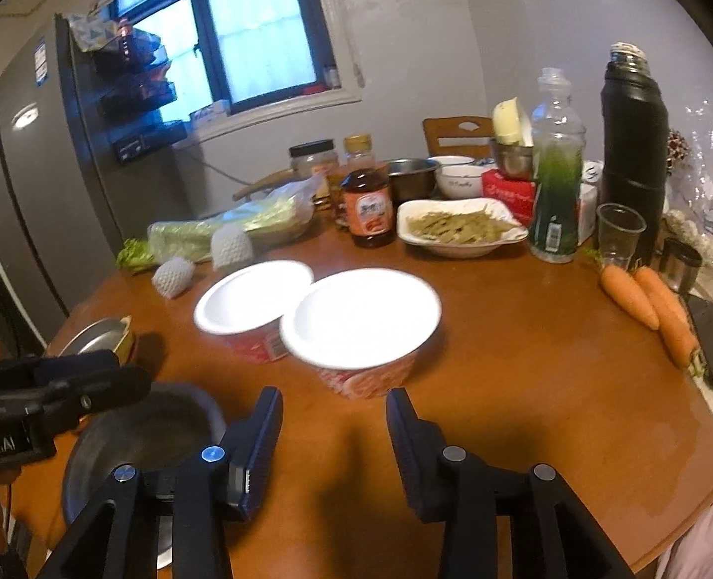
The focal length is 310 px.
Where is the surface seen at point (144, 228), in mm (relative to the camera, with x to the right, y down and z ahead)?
(-819, -258, 983)

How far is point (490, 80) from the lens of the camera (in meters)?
1.071

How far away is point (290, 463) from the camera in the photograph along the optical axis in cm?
17.3

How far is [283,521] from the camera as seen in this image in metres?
0.138

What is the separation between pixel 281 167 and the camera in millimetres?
1353

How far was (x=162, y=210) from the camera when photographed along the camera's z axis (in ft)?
3.681

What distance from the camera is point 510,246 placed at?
1.210ft

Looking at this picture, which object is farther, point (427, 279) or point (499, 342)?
point (427, 279)

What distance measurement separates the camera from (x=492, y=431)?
6.73 inches

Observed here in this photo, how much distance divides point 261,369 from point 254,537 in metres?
0.145

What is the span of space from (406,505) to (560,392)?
0.137 meters

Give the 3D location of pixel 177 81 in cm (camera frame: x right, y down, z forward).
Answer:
(-89.2, -111.1, 112.1)

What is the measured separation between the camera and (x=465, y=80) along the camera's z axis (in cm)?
114.9

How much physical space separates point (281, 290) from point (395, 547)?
0.753ft

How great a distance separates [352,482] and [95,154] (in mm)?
1166

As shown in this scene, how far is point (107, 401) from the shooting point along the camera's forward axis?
0.095 meters

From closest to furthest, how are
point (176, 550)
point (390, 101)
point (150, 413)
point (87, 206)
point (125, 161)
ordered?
point (176, 550)
point (150, 413)
point (87, 206)
point (125, 161)
point (390, 101)

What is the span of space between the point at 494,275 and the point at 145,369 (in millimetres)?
398

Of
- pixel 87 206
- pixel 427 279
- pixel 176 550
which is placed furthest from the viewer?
pixel 87 206

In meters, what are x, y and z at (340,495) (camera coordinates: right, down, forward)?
(-0.008, 0.120, 0.150)

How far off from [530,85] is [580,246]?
91.2cm

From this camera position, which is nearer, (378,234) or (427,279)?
(427,279)

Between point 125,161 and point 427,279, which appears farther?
point 125,161
